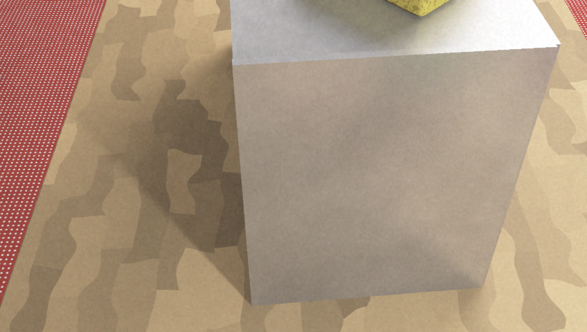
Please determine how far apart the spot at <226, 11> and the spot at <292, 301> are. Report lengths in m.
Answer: Estimated: 0.44 m.
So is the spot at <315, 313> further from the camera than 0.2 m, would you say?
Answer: yes
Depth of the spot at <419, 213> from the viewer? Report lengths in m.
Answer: The depth is 0.48 m.
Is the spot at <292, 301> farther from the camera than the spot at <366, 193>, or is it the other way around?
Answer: That would be the spot at <292, 301>.
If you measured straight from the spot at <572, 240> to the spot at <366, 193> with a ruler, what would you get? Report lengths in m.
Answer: They're about 0.23 m apart.
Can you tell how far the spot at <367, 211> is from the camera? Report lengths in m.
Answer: Close to 0.48 m.
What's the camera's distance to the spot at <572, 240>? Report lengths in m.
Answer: Close to 0.59 m.
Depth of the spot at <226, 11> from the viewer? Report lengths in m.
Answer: 0.86 m, roughly.
